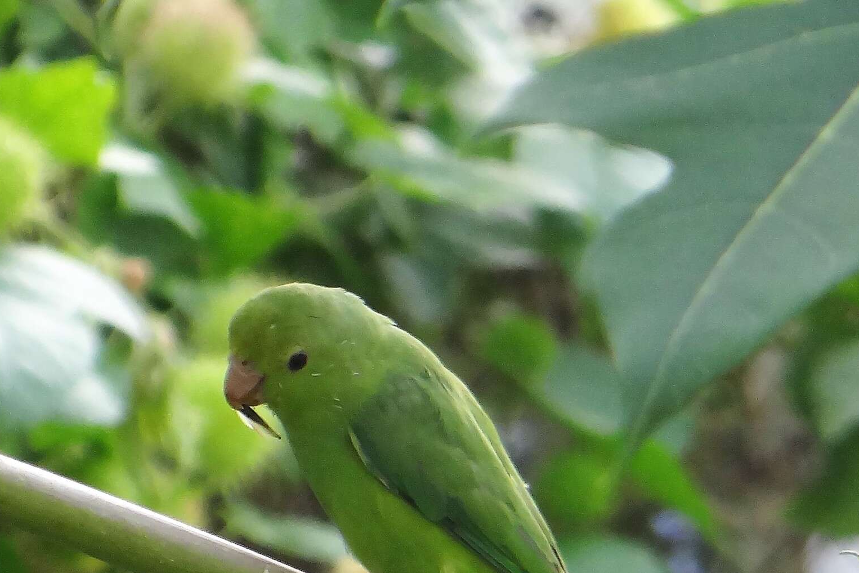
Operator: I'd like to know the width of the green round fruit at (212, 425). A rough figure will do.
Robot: approx. 24mm
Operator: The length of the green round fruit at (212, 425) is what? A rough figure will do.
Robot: approx. 36mm
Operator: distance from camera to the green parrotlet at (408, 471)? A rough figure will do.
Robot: approx. 390mm
